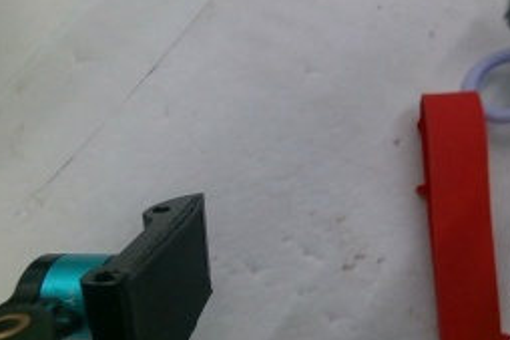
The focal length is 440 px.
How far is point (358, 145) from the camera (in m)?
0.14
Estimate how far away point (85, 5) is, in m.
0.15
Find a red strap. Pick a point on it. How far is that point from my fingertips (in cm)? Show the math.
Where the fingertips would meet: pixel (358, 228), depth: about 11.4 cm
Red strap: pixel (462, 268), depth: about 11.8 cm
Ahead = object depth - fingertip depth = 11.8 - 11.4 = 0.4 cm
Right of the fingertips: about 2.9 cm
Down from the fingertips: about 1.1 cm
Straight-line distance = sqrt(ahead^2 + right^2 + down^2) = sqrt(0.4^2 + 2.9^2 + 1.1^2) = 3.1 cm
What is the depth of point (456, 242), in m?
0.12
